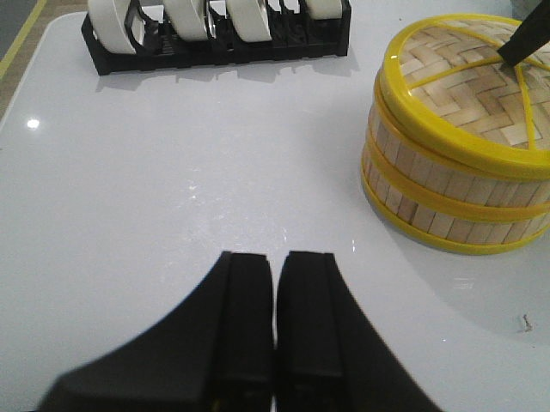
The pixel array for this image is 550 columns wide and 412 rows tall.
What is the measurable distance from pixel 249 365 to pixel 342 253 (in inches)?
14.76

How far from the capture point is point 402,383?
7.1cm

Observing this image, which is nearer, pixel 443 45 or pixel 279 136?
pixel 443 45

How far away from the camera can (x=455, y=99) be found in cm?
37.0

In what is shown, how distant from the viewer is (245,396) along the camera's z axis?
7.3cm

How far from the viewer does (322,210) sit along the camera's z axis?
479 millimetres

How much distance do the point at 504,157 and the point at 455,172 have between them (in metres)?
0.040

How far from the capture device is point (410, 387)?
70 mm

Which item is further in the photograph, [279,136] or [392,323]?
[279,136]

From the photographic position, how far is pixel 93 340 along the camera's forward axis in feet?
1.275

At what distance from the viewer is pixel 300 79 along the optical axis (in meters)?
0.649

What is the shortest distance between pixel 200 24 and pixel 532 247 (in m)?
0.526

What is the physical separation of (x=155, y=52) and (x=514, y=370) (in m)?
0.625

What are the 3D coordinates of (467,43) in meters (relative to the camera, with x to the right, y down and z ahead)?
(0.188, -0.141, 0.416)

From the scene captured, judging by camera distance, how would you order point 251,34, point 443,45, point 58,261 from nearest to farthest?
point 443,45 → point 58,261 → point 251,34

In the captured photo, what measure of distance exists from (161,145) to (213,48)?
197 millimetres

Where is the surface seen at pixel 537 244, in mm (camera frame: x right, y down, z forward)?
(269, 59, 437)

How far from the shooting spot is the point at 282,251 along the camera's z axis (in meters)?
0.445

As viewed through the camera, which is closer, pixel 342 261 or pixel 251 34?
pixel 342 261

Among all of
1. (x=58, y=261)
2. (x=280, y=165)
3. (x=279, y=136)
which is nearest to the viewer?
(x=58, y=261)

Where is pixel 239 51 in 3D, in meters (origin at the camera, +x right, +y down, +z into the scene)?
(-0.057, -0.213, 0.663)

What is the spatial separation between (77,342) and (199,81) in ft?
1.351

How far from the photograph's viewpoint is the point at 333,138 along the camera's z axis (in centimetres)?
55.9
